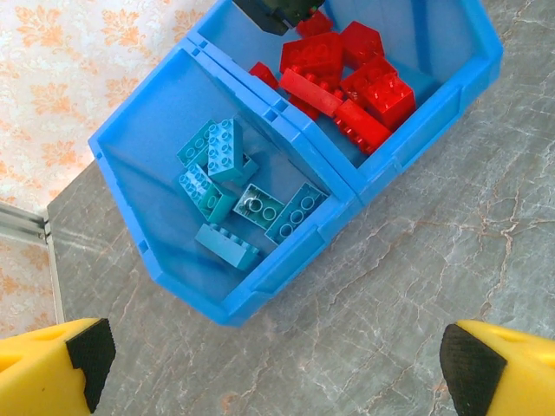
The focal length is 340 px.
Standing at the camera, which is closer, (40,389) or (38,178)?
(40,389)

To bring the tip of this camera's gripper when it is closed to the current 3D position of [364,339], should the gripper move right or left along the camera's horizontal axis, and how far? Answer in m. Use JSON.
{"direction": "right", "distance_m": 0.073}

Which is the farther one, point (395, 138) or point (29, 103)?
point (29, 103)

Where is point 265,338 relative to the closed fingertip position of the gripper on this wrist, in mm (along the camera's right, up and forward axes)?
(-8, -84, 219)

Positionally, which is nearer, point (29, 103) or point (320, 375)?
point (320, 375)

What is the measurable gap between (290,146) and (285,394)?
0.206 metres

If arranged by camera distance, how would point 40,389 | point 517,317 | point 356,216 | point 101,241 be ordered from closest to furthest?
1. point 40,389
2. point 517,317
3. point 356,216
4. point 101,241

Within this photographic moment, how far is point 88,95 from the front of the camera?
0.499 m

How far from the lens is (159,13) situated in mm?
468

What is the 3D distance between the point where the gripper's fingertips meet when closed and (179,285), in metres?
0.173

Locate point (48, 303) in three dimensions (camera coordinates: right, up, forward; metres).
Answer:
(-0.355, -0.150, 0.535)

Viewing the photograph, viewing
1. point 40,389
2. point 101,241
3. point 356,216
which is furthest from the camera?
point 101,241

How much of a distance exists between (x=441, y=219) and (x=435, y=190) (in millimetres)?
27

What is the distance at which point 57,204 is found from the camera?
0.558m

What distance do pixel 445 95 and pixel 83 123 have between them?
1.653 feet

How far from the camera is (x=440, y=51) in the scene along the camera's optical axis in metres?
0.283

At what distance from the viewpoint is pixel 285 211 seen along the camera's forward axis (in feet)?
1.050

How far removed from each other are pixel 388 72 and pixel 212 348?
0.318 meters

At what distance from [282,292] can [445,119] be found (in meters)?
0.205

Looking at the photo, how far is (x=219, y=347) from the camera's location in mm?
330

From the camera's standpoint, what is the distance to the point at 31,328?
19.12 inches

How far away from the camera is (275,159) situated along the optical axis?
1.236 feet

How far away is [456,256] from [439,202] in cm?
4.8

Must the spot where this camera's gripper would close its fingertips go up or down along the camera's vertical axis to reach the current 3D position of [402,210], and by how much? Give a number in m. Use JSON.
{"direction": "up", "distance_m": 0.034}

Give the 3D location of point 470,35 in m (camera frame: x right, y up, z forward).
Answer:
(0.143, 0.126, 0.245)

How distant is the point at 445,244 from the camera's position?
27.3 centimetres

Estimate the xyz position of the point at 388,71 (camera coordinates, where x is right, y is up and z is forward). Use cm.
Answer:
(11.0, 13.2, 32.6)
